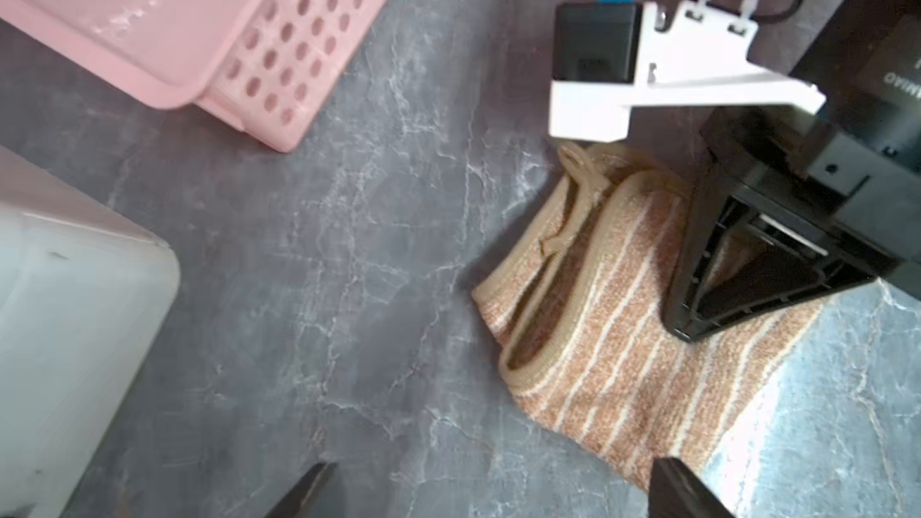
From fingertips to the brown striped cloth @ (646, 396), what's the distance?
About 5.0 inches.

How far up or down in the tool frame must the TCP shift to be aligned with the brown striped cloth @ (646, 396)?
2.5 inches down.

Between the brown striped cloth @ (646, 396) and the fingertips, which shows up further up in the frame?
The brown striped cloth @ (646, 396).

